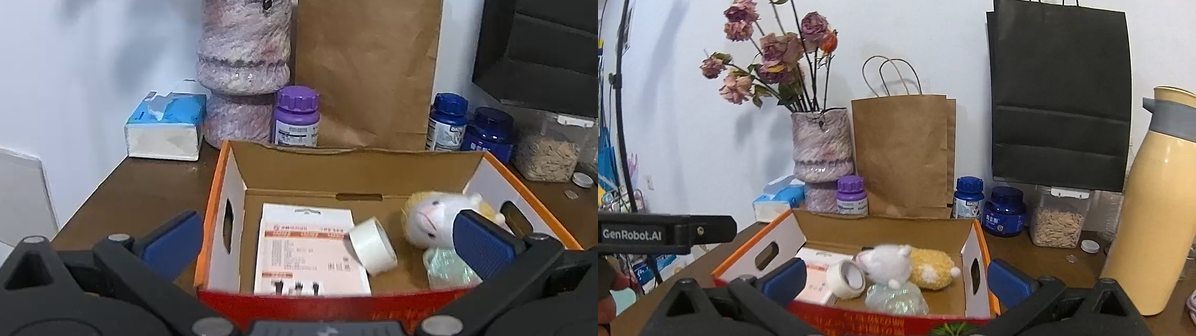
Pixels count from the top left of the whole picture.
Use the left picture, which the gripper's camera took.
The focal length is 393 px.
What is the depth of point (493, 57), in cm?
53.6
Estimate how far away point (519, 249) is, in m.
0.10
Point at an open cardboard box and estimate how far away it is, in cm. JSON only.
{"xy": [357, 165], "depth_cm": 46.2}
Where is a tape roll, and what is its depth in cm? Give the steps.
Location: (373, 238)
Edge pixels: (355, 255), (388, 239)
Apparent span = sqrt((388 - 355)**2 + (255 - 239)**2) = 37 px
Real span ~ 3.2 cm
Depth = focal length * real span / apparent span = 393 * 3.2 / 37 = 34.0 cm
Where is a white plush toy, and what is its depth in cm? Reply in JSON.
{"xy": [431, 218], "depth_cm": 31.3}
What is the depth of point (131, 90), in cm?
64.3
